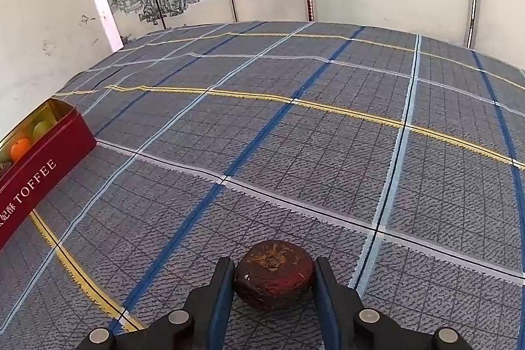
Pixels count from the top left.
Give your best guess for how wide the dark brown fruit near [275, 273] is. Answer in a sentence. Measured across, the dark brown fruit near [275, 273] comes to 2.9 centimeters.
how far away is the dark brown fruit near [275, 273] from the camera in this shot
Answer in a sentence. The z-distance from the camera to the dark brown fruit near [275, 273] is 10.2 centimeters.
